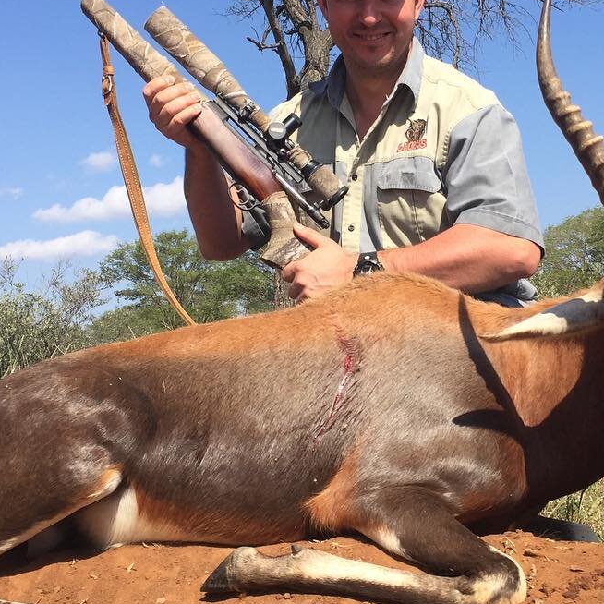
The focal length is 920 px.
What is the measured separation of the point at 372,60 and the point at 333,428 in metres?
2.55

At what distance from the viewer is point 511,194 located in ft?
16.7

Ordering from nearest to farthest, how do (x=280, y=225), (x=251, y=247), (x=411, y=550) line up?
(x=411, y=550), (x=280, y=225), (x=251, y=247)

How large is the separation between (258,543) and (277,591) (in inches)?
24.2

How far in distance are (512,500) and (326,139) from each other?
2.93 m

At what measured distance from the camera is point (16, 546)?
14.1ft

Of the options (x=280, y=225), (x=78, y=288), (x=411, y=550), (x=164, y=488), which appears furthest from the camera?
(x=78, y=288)

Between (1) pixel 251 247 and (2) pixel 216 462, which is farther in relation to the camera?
(1) pixel 251 247

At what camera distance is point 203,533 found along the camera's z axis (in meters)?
4.28

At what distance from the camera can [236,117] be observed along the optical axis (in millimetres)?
5736

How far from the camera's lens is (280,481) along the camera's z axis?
412cm

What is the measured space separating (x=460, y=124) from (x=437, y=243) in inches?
33.4

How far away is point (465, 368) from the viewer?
413 cm

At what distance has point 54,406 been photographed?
4.16 metres

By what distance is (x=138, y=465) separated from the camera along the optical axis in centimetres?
420

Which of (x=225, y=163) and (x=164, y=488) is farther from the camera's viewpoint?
(x=225, y=163)

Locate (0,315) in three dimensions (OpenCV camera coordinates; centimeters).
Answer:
(-340, 15, 1077)

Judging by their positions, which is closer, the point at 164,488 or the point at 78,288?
the point at 164,488

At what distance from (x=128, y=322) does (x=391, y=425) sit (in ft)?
48.1

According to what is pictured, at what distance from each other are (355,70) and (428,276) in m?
1.65

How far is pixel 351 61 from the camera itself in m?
5.76

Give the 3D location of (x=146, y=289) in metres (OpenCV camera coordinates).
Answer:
(-3.29, -0.27, 19.92)

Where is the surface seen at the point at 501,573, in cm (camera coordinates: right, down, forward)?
(71, 97, 327)
